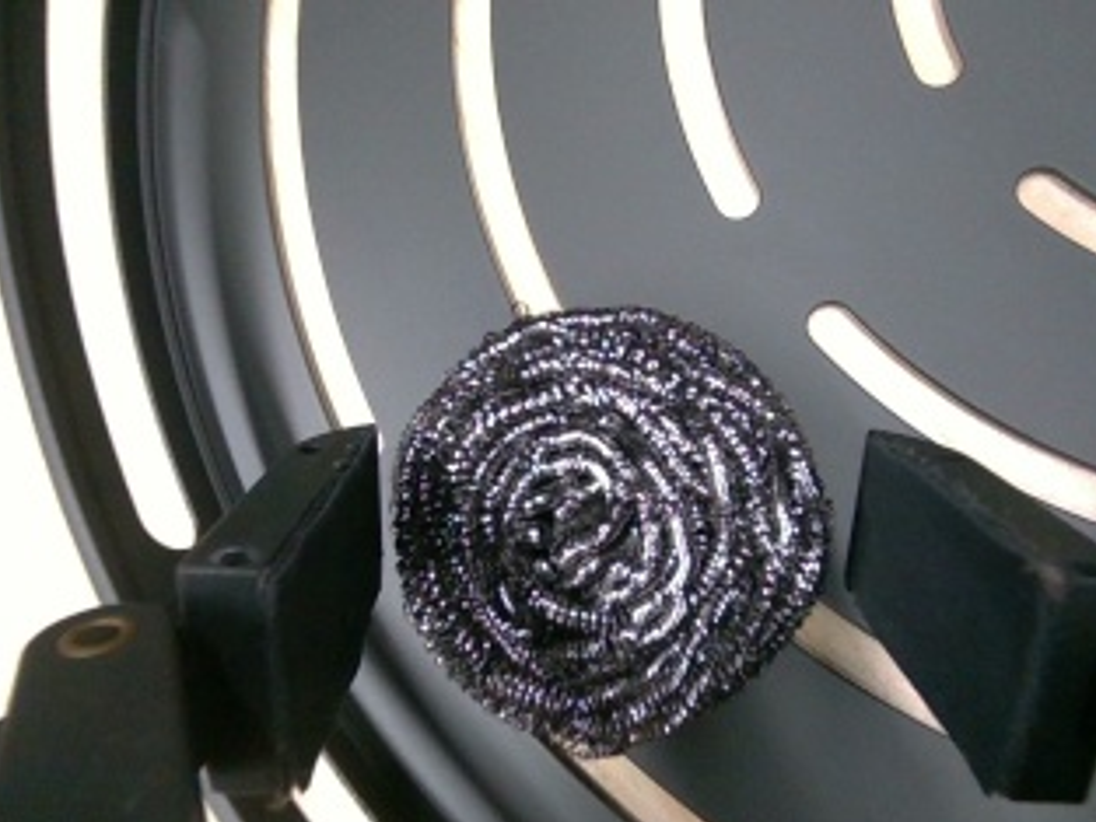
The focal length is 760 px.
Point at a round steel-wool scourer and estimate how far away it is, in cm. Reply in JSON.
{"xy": [607, 540], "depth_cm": 7.7}
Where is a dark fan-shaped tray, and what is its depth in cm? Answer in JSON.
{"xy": [884, 159], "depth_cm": 13.2}
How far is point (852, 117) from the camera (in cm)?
13.4
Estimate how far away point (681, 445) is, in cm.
7.8
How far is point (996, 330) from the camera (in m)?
0.126
